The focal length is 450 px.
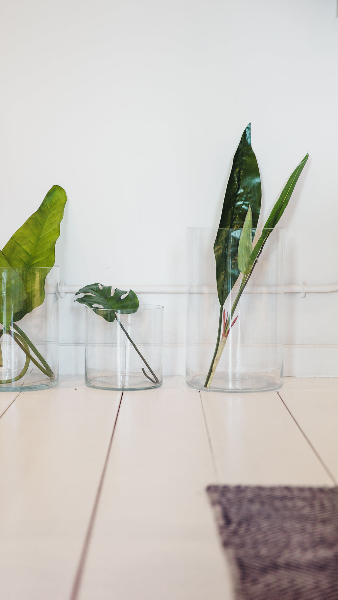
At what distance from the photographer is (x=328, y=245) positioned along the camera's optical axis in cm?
111

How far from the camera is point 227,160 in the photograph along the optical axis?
1.09 metres

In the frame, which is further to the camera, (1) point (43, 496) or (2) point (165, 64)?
(2) point (165, 64)

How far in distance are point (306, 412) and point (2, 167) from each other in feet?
2.95

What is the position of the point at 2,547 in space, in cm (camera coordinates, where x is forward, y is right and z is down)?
(40, -15, 22)

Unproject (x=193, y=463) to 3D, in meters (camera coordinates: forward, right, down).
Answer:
(0.60, 0.03, 0.22)

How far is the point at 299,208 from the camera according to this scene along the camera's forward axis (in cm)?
110

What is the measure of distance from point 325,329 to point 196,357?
1.15 feet

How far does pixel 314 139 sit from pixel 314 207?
167mm

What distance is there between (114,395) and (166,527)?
0.50m

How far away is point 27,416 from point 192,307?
0.42 metres

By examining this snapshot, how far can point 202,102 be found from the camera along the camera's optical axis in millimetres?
1097

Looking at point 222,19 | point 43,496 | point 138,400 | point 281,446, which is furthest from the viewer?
point 222,19

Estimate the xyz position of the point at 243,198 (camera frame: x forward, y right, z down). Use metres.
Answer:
(1.01, 0.17, -0.23)

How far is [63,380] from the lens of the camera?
1.06m

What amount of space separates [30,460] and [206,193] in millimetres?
744

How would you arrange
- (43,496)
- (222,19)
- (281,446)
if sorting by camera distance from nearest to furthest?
1. (43,496)
2. (281,446)
3. (222,19)

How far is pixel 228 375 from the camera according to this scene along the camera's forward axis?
3.18ft

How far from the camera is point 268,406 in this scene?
2.80 feet

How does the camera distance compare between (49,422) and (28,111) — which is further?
(28,111)

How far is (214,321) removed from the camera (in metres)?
0.98

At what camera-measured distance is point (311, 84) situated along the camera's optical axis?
110 centimetres

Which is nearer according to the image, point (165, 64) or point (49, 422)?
point (49, 422)
